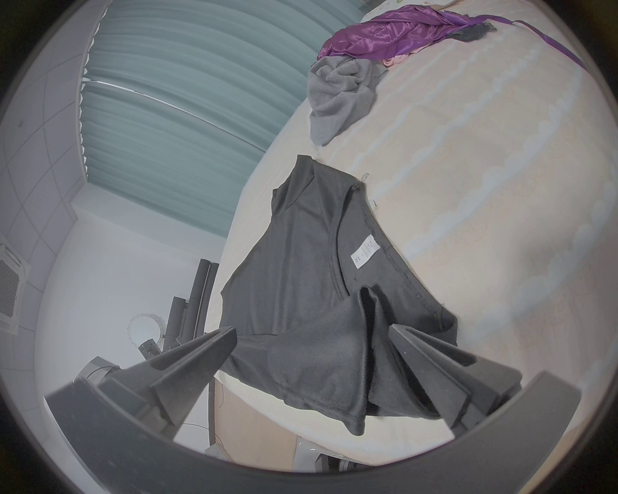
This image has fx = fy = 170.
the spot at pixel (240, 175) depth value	1708mm
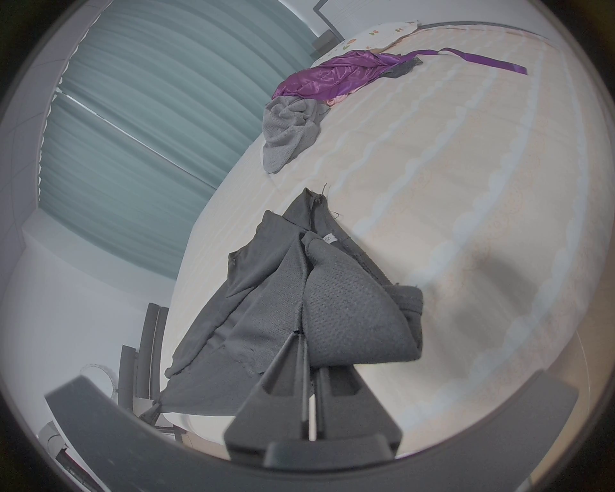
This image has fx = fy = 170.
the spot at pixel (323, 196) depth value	216mm
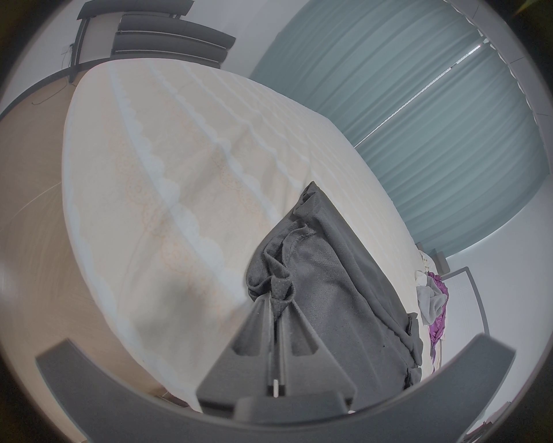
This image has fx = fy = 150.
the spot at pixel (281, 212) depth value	164mm
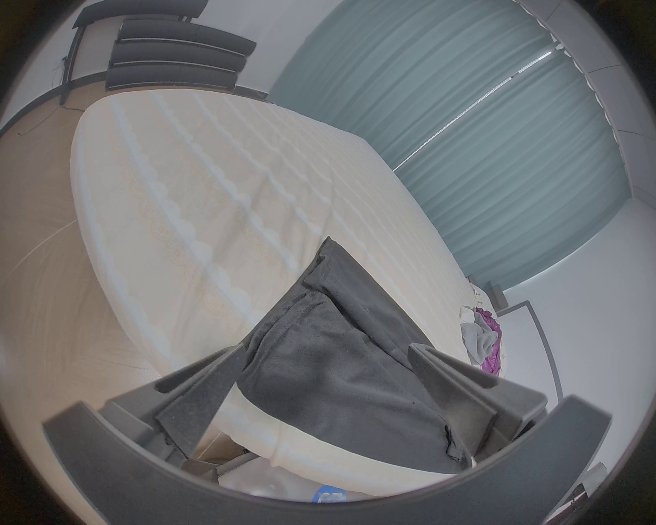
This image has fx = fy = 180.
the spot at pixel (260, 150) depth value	277mm
